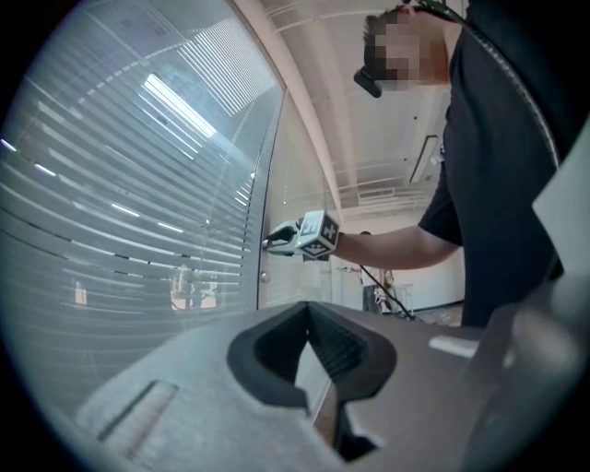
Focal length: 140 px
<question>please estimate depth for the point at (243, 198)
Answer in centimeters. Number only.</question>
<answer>37.4</answer>
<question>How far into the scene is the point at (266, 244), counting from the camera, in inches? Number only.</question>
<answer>15.6</answer>
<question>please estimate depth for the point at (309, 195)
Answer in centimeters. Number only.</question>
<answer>93.9</answer>
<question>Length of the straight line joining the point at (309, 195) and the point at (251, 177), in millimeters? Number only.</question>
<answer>580</answer>
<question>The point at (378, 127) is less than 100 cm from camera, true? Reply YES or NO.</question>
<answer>NO</answer>
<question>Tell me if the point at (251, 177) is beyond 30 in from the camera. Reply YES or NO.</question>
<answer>NO</answer>
